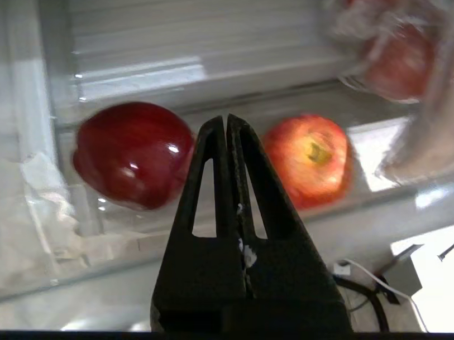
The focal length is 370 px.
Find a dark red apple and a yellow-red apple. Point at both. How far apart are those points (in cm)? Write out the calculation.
Dark red apple: pixel (131, 153), depth ≈ 24.4 cm
Yellow-red apple: pixel (310, 156), depth ≈ 25.9 cm
Offset in the image plane ≈ 12.5 cm
Depth offset = 25.9 - 24.4 = 1.5 cm
Distance = √(offset in the image plane² + depth offset²) = √(12.5² + 1.5²) = 12.6 cm
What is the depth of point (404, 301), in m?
1.140
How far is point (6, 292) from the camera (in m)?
0.173
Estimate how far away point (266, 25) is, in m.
0.369
